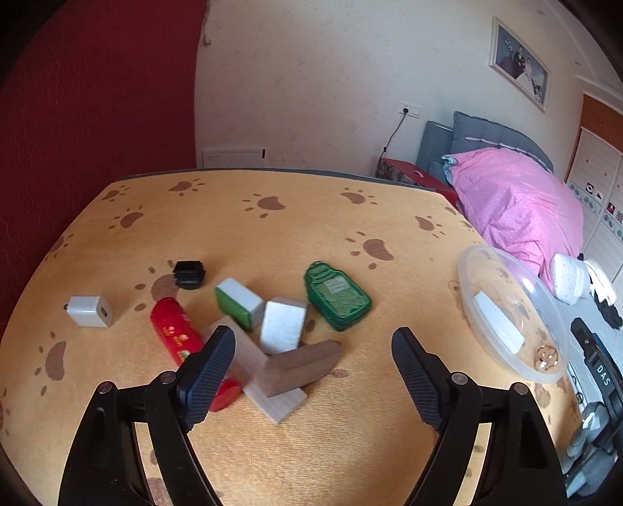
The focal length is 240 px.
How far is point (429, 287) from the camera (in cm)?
26.1
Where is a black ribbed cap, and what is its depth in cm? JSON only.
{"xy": [190, 273], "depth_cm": 20.0}
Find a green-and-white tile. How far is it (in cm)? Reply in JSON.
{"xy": [238, 302], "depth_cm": 17.8}
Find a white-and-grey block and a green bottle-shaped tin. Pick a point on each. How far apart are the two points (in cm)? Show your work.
White-and-grey block: pixel (282, 325), depth ≈ 18.0 cm
Green bottle-shaped tin: pixel (337, 298), depth ≈ 20.7 cm
Offset across the image ≈ 4.8 cm
Depth offset = 20.7 - 18.0 = 2.7 cm
Distance = sqrt(offset across the image^2 + depth offset^2) = sqrt(4.8^2 + 2.7^2) = 5.5 cm
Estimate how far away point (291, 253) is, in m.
0.27
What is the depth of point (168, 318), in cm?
15.1
